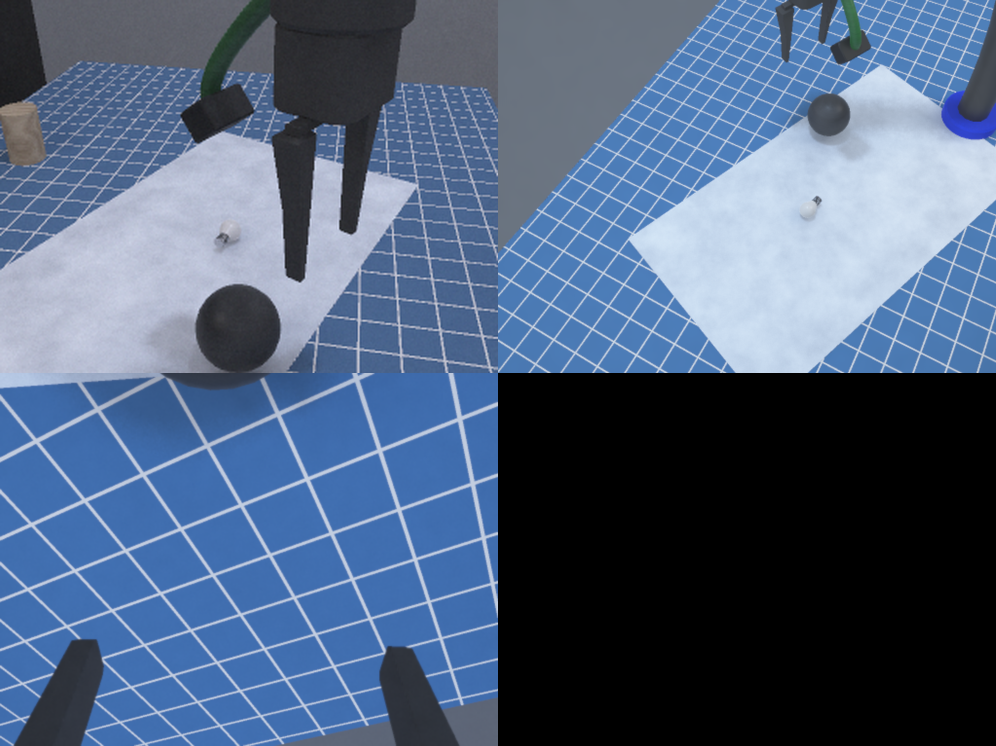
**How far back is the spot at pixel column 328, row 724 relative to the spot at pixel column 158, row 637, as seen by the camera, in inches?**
2.3

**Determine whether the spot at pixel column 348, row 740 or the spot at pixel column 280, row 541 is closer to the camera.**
spot at pixel column 280, row 541

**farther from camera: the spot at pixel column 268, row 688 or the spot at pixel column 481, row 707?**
spot at pixel column 481, row 707

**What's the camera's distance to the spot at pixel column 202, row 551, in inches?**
9.6

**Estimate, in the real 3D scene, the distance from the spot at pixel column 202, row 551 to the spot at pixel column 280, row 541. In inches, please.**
1.7

